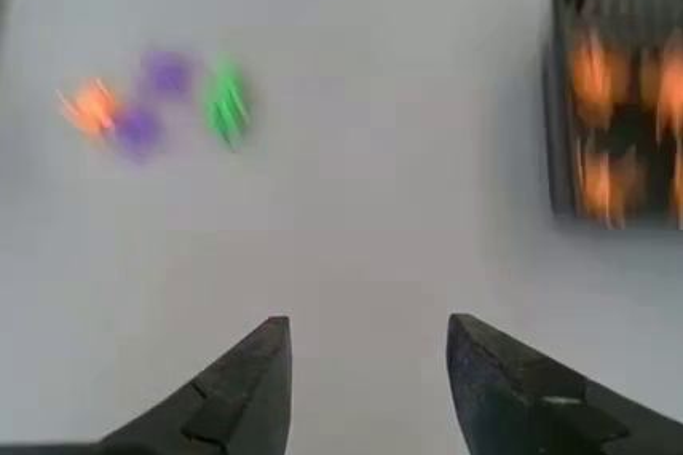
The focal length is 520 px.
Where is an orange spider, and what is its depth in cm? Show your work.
Location: (90, 112)
Endpoints: (71, 122), (109, 92)
Apparent size = sqrt((109 - 71)**2 + (122 - 92)**2) = 48 px
Real size ~ 2.4 cm
Distance = focal length * real size / apparent size = 520 * 2.4 / 48 = 26.0 cm
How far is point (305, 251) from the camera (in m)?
0.236
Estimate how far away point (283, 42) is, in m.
0.257
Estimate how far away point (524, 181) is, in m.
0.236
